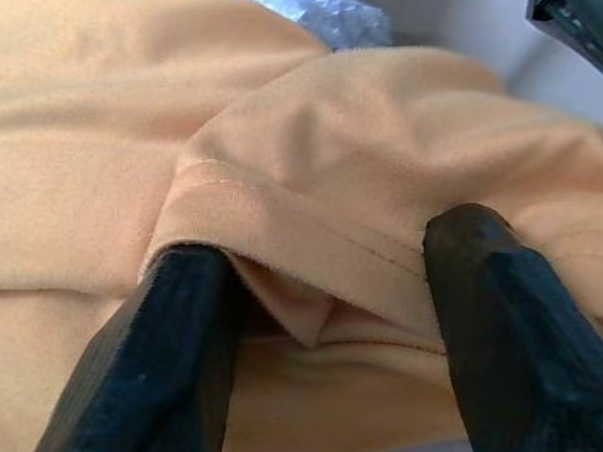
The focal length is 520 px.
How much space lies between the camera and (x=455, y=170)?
9.8 cm

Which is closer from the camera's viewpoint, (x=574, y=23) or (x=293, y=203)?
(x=293, y=203)

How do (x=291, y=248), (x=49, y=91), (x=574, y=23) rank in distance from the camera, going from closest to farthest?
(x=291, y=248) < (x=49, y=91) < (x=574, y=23)

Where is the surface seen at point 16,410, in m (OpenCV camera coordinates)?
(-0.049, 0.031, 0.090)

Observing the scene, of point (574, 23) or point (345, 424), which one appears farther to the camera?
point (574, 23)

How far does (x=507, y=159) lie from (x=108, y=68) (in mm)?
91

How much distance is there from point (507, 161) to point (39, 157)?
0.093 m

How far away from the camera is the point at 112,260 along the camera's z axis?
88 millimetres

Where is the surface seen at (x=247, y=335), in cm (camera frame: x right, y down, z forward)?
(-0.9, 1.8, 8.8)

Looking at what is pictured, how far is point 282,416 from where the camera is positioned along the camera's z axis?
9.3 cm

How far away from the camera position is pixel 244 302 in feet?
0.279

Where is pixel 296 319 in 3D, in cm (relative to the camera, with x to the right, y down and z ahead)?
(-0.1, 1.5, 8.8)

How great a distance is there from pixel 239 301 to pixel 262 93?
45mm

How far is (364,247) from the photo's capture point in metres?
0.092

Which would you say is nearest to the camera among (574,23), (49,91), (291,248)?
(291,248)

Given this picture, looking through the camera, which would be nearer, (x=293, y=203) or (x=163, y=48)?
(x=293, y=203)

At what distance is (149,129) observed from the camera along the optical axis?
0.107 m

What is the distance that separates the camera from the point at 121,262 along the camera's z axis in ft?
0.288

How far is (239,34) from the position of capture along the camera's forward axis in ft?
0.431

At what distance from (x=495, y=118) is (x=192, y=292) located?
7.3 cm

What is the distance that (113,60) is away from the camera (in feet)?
0.400

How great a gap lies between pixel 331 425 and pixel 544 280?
0.157ft

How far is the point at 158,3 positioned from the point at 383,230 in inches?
3.19
